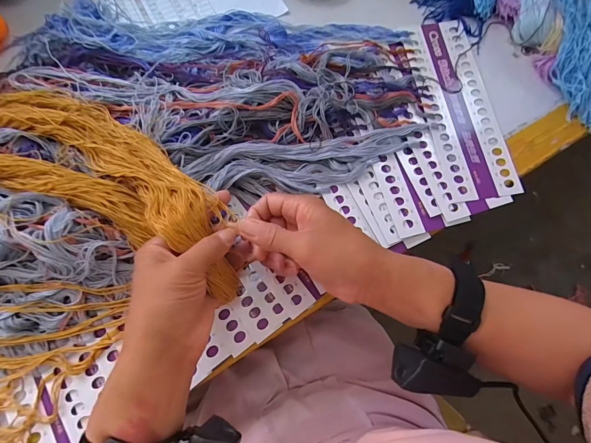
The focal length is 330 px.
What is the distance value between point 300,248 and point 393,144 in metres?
0.194

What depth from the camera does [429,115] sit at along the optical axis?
1.280 ft

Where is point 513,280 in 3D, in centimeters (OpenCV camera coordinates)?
(70.5, 19.0, 106.6)

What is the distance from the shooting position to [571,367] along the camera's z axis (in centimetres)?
25.3

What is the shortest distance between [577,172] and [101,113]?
5.811 feet

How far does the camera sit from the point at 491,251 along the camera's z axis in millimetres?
1061

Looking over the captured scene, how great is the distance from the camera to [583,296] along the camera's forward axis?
1027 millimetres

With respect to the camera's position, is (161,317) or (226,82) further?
(226,82)

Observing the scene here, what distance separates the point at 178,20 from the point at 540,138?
0.467 meters

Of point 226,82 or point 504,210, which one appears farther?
point 504,210

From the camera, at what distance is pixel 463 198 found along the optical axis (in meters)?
0.364

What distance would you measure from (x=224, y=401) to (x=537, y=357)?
1.047 feet

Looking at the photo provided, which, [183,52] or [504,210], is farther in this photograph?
[504,210]

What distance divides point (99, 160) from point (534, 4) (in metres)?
0.532

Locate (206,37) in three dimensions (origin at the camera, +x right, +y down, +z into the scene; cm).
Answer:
(-10.8, -22.4, 40.1)

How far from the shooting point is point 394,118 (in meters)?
0.386

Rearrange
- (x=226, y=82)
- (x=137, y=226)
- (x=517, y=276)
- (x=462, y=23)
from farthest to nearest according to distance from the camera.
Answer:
(x=517, y=276), (x=462, y=23), (x=226, y=82), (x=137, y=226)

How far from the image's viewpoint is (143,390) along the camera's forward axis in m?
0.219

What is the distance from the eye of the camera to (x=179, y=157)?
336mm

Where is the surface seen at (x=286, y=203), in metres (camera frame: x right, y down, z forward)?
(-0.008, -0.016, 0.294)

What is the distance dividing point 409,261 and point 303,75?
0.805 feet

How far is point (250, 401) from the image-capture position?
1.253ft

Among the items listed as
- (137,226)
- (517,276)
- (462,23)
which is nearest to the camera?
(137,226)
